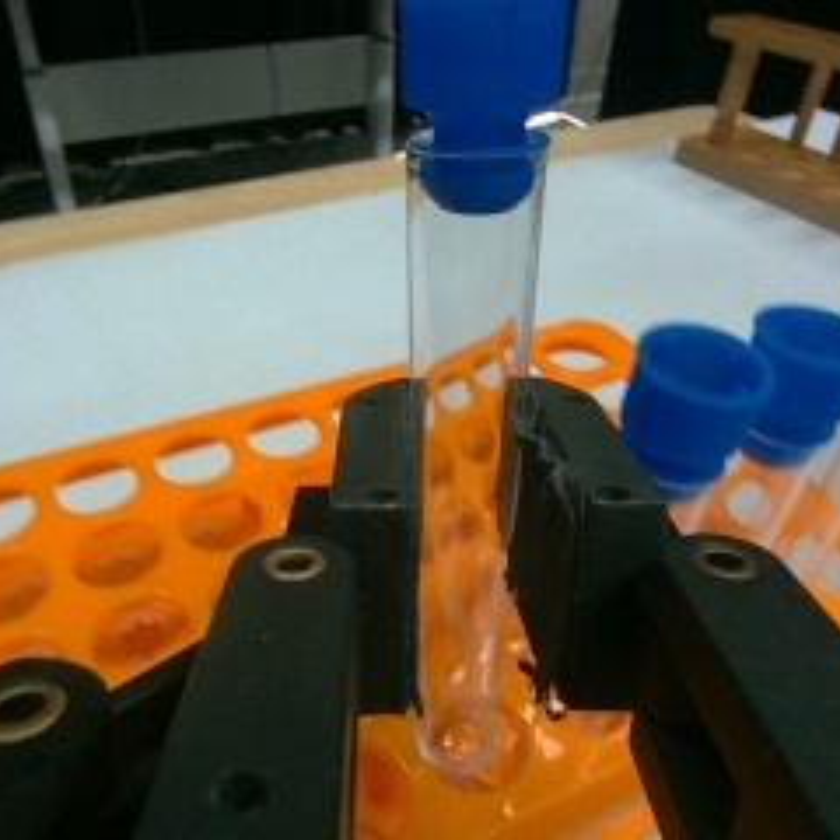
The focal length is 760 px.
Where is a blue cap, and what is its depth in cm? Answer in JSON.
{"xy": [698, 393], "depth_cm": 8.7}
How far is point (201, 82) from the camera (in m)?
1.626
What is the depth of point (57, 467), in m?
0.176
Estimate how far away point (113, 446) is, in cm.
18.2
